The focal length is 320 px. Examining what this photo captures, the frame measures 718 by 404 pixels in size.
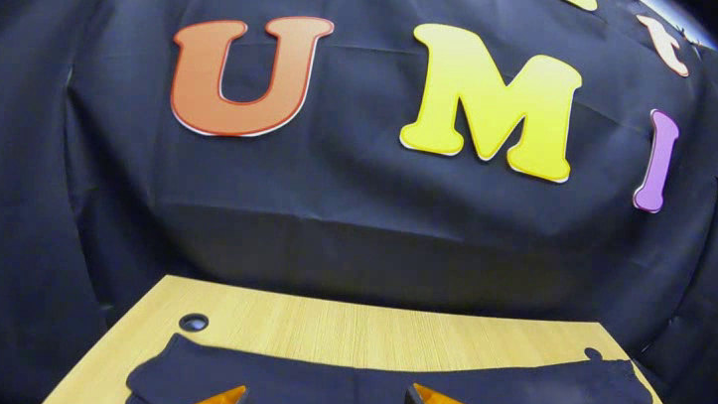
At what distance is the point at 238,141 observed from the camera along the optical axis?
53.7 cm

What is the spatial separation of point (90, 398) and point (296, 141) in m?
0.558

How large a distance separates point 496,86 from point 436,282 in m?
0.455

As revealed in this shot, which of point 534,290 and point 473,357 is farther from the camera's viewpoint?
point 534,290

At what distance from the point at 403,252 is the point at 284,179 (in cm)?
27.0

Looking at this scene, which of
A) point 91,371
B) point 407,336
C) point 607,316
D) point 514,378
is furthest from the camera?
point 607,316

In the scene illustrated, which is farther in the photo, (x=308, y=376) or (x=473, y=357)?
(x=473, y=357)

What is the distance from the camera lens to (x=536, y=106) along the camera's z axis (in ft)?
1.737

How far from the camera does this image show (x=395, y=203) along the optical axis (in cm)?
56.9

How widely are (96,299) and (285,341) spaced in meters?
0.545

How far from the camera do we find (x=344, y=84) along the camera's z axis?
52.1 cm

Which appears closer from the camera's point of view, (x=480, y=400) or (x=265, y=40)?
(x=480, y=400)

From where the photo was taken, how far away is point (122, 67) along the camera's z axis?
477 millimetres

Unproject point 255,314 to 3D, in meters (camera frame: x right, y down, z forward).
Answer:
(-0.186, 0.223, 0.513)

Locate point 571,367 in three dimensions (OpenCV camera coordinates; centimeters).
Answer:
(42.5, 32.6, 43.2)

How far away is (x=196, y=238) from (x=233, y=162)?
19.3 cm

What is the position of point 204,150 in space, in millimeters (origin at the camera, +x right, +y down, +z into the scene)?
(-281, -122, 537)

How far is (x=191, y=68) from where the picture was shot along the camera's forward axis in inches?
19.89

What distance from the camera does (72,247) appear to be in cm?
50.1

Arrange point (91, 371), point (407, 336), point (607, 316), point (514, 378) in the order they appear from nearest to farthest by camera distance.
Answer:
point (91, 371) → point (514, 378) → point (407, 336) → point (607, 316)

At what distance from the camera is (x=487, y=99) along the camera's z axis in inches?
20.84

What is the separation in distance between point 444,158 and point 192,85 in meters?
0.489

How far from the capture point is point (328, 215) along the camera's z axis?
0.570m
